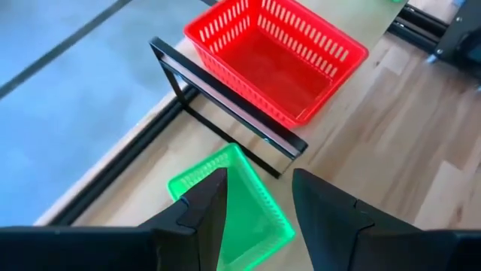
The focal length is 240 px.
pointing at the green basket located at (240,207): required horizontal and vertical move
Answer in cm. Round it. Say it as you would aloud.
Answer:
Left one centimetre / down seventeen centimetres
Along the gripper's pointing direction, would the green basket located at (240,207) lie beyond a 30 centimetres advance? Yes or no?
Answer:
No
